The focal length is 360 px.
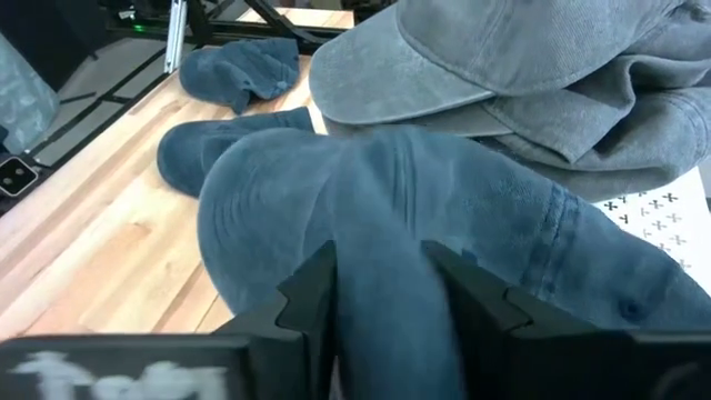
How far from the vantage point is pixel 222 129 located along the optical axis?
18.97 inches

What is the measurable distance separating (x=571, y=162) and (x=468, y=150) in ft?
0.30

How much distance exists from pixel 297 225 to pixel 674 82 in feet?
0.65

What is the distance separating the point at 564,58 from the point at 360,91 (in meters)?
0.12

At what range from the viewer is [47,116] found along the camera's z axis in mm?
2323

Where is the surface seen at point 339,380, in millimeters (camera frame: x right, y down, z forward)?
(-3, 42, 83)

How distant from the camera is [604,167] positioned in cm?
18.3

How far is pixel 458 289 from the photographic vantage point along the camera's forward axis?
0.257 feet

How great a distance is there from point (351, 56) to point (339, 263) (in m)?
0.20

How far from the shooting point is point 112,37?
2941mm

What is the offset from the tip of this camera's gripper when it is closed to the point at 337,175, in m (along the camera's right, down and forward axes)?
(-0.016, -0.026, 0.014)

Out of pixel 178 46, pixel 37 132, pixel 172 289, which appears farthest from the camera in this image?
pixel 37 132

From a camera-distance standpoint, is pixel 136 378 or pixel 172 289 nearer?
pixel 136 378

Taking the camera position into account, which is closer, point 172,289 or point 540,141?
point 540,141

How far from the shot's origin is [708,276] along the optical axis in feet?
0.61

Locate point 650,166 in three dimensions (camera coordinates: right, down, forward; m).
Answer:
(0.147, -0.016, 0.178)

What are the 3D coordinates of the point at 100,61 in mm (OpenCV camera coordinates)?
(-1975, -1064, 2801)

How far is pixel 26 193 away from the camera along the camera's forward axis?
0.51 m

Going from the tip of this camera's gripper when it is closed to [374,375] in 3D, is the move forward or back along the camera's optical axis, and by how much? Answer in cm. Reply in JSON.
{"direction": "back", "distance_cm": 3.2}

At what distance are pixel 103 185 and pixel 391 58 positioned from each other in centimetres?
48.4

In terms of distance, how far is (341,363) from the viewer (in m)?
0.08

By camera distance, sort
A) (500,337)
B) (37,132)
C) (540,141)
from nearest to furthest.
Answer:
(500,337)
(540,141)
(37,132)

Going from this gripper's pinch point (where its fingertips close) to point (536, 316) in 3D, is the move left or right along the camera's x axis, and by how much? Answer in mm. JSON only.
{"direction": "right", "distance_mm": 21}

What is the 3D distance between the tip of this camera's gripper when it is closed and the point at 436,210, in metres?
0.02

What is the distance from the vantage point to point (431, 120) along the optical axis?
0.21 meters

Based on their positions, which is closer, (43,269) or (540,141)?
(540,141)

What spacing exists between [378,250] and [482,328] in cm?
3.3
